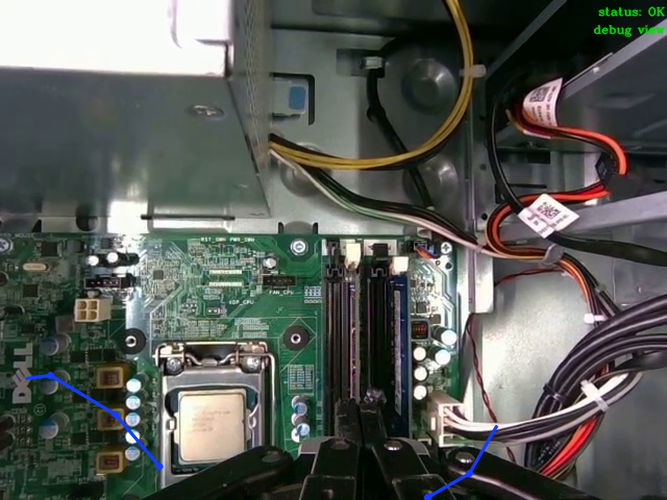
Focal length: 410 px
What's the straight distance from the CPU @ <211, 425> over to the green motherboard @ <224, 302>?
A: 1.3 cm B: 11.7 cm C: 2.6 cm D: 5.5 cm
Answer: D
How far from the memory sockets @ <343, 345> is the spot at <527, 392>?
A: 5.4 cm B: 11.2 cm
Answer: B
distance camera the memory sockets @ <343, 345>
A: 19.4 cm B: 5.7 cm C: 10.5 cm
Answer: A
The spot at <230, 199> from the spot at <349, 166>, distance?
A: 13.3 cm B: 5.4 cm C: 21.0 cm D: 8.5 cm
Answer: B
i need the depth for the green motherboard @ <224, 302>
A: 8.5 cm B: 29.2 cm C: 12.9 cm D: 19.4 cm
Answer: D
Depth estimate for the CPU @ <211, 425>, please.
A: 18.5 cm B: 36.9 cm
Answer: A
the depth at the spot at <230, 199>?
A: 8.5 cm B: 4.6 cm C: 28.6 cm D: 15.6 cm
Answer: D
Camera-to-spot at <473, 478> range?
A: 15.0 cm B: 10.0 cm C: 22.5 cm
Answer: B
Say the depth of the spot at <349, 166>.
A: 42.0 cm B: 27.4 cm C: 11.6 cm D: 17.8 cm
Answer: D
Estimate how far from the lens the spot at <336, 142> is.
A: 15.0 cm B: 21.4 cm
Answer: B
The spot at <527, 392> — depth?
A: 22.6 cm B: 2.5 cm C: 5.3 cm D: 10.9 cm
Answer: A
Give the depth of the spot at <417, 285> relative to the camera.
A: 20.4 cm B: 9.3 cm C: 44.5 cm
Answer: A
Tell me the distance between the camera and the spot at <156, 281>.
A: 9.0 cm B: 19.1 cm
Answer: B
